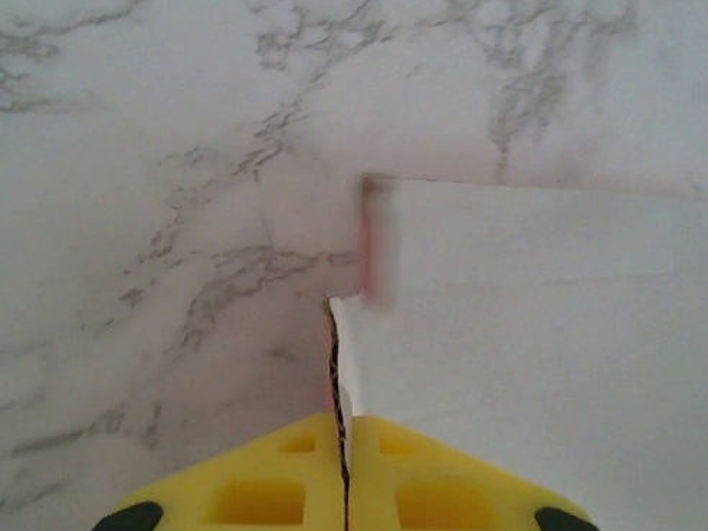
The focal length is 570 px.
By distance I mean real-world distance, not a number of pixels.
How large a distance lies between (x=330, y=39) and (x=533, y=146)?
8.8 cm

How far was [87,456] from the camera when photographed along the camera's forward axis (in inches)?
4.27

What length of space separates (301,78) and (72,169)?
2.78 inches

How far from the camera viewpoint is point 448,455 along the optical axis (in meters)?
0.077

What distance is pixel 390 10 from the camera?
19.3 cm

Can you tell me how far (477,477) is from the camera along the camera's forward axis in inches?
2.77

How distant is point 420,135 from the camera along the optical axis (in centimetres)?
18.3

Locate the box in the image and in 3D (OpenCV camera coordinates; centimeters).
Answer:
(561, 347), at (6.9, 2.7, 18.9)

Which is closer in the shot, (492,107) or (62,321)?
(62,321)

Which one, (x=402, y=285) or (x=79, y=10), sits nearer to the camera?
(x=79, y=10)

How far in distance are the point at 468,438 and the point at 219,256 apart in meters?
0.085

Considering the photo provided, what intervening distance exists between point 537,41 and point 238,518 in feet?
0.746

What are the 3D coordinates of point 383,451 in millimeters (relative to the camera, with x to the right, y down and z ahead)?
(4, 26, 80)

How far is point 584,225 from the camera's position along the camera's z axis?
8.43 inches

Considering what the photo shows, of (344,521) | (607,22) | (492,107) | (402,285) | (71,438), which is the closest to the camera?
(344,521)

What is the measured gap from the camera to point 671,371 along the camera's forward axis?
0.220 meters

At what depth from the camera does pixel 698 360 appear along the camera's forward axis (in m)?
0.233

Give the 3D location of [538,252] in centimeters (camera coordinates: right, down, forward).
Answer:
(6.4, -0.4, 19.5)
